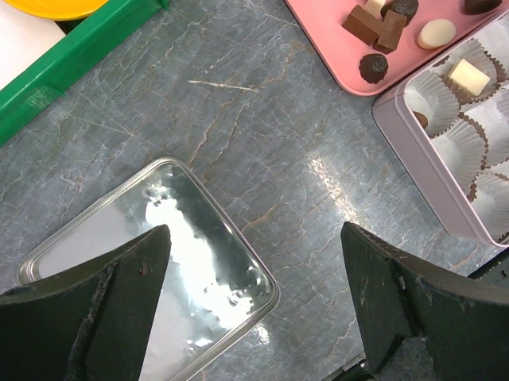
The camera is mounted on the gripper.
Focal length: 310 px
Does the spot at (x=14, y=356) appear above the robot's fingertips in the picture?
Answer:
no
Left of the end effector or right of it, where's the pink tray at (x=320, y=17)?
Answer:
right
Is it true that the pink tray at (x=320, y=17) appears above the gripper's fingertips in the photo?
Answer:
yes
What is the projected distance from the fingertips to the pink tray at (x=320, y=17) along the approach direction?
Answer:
about 25.5 centimeters
